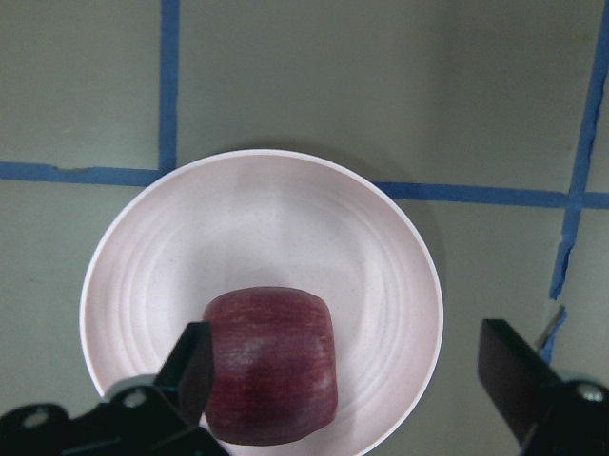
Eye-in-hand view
Find the distance between the spot at pixel (346, 417) and the camera.
Answer:
about 27.5 cm
Estimate the true distance between the spot at pixel (233, 231) and the spot at pixel (98, 370).
Answer:
about 10.7 cm
For this image, determine the depth of the spot at pixel (350, 189).
Answer:
about 23.5 cm
Give me the depth of the spot at pixel (6, 316).
Answer:
about 26.6 cm
